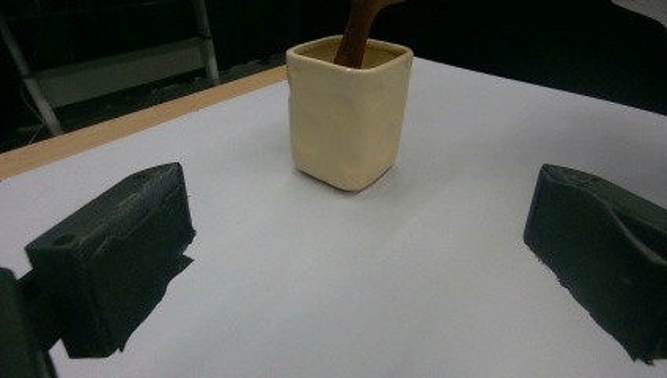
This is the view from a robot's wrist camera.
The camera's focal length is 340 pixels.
camera-to-point at <376, 229> distance (cm): 26
the point at <211, 142> vs the cream cup at <348, 109> farther: point at <211, 142>
depth to the point at <359, 248> (cm): 25
depth at the point at <357, 38> (cm): 27
distance from camera to the point at <468, 73> (cm): 58
the point at <411, 117> z-depth (cm): 43
